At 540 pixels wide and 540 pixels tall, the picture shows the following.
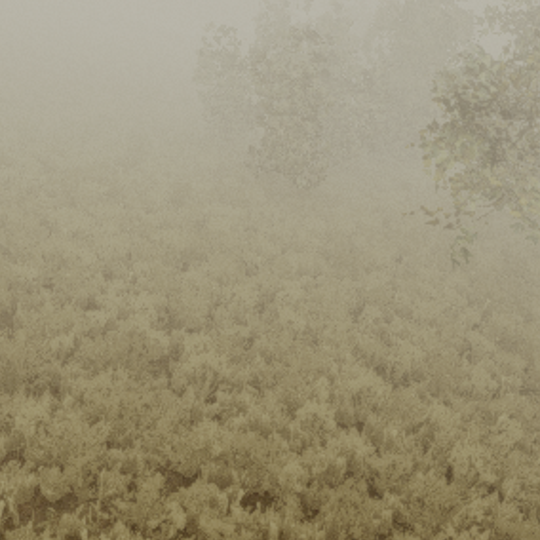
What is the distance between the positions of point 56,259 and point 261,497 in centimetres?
531

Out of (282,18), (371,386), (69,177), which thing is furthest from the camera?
(282,18)

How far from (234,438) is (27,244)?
17.9ft

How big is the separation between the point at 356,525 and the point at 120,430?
2.80 meters

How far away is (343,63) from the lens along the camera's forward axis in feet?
63.2

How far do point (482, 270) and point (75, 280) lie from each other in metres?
8.92

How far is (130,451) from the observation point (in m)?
6.86

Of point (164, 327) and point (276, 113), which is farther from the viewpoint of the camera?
point (276, 113)

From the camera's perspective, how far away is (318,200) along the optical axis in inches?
628

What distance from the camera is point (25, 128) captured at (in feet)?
56.1

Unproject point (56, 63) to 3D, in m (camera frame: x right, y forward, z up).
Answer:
(-10.50, 28.94, 10.25)

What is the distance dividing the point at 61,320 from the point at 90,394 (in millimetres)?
1448

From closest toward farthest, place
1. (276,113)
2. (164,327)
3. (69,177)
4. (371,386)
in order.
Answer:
(371,386) → (164,327) → (69,177) → (276,113)

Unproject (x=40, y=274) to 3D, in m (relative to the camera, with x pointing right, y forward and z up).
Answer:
(-3.62, 9.75, -0.01)

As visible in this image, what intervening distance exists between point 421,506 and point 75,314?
16.6 ft

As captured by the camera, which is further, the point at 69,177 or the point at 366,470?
the point at 69,177

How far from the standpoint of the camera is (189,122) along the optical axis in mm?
22242

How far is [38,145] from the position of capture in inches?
598

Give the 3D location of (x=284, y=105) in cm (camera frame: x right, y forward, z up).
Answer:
(35, 1468, 415)

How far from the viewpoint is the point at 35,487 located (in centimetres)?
651

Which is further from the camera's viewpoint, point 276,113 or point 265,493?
point 276,113

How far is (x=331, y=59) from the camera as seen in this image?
19525mm

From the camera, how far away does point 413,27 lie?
818 inches
